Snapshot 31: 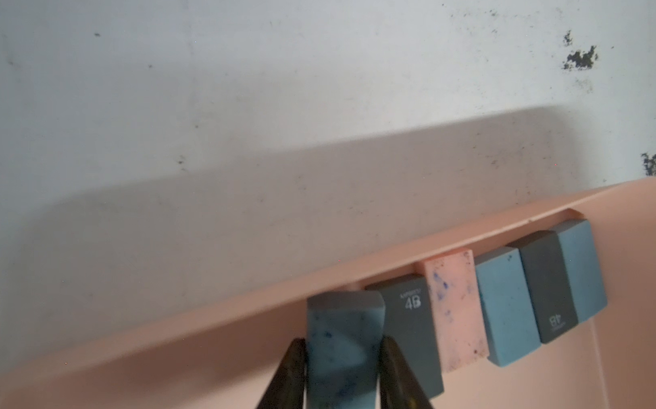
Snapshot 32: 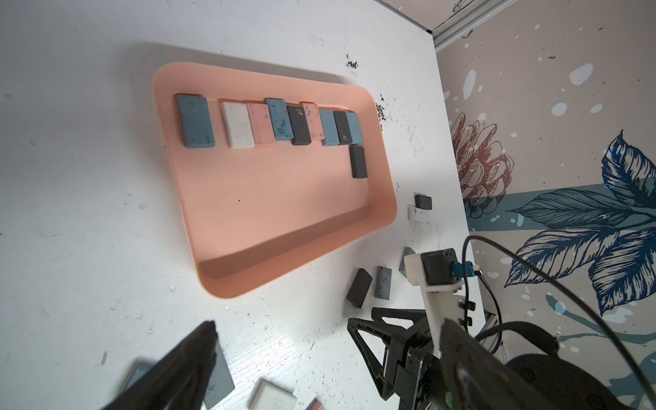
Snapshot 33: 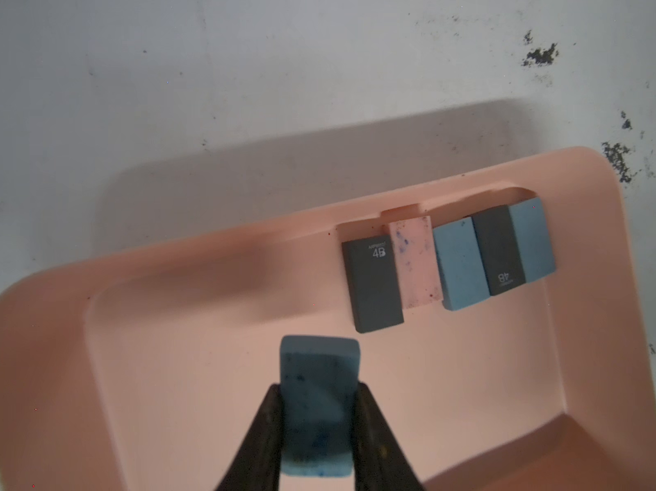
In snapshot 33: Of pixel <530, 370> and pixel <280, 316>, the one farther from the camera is pixel <530, 370>.
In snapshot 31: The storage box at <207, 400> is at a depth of 10.0 centimeters.
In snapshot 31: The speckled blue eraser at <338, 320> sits 8.7 centimeters from the camera.
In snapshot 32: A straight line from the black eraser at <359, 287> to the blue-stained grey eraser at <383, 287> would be 5.0 centimeters long.
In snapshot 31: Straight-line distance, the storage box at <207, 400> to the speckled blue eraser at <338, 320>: 5.6 centimeters.
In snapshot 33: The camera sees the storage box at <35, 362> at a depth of 9.8 centimeters.
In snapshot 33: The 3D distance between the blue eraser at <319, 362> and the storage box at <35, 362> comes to 10.6 centimeters.
